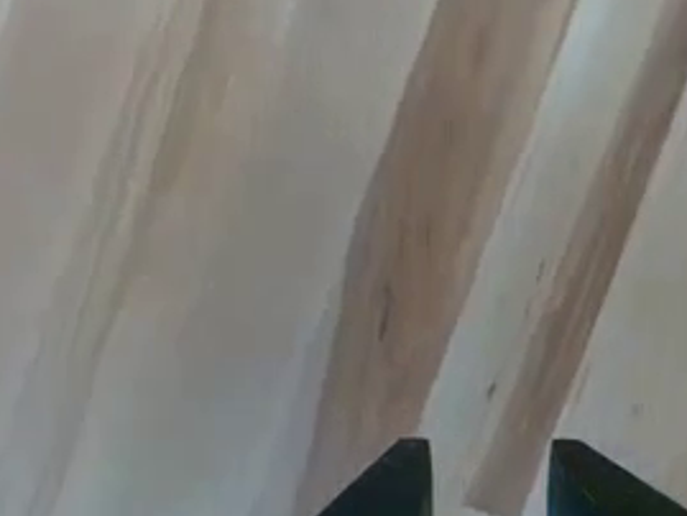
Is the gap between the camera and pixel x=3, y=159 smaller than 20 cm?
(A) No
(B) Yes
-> A
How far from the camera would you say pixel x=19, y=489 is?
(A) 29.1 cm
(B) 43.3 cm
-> A
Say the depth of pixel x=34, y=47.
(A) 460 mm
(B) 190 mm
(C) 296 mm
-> C
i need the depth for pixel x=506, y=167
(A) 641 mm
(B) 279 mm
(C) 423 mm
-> B
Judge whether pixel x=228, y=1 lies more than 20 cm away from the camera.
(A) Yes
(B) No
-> A
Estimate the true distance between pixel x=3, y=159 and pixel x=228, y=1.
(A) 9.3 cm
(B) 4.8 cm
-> A
